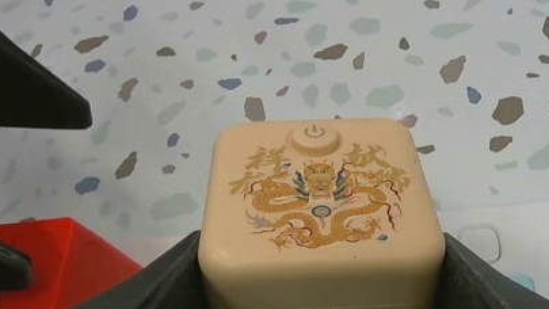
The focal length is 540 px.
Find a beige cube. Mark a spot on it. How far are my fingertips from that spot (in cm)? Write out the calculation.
Where the fingertips would meet: pixel (322, 246), depth ≈ 14.9 cm
Beige cube: pixel (317, 243), depth ≈ 11.7 cm
Ahead = object depth - fingertip depth = 11.7 - 14.9 = -3.2 cm
Right of the fingertips ≈ -0.1 cm
Down from the fingertips ≈ -0.4 cm
Distance = sqrt(ahead^2 + right^2 + down^2) = sqrt((-3.2)^2 + (-0.1)^2 + (-0.4)^2) = 3.2 cm
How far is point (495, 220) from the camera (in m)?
0.214
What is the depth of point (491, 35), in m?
0.302
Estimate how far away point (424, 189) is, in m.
0.131
